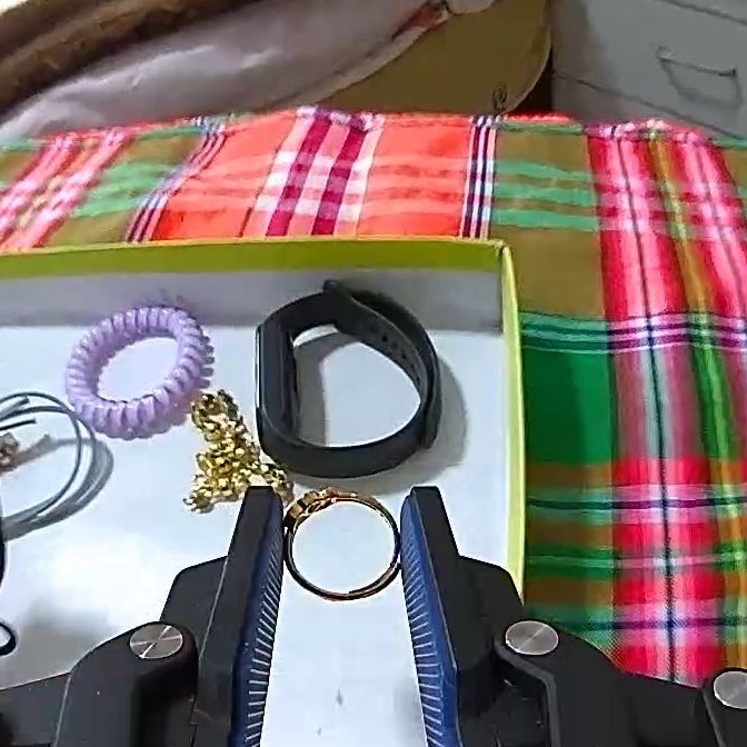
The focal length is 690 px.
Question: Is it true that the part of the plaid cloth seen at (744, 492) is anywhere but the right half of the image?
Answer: No.

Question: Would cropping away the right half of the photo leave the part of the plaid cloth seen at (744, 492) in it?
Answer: No.

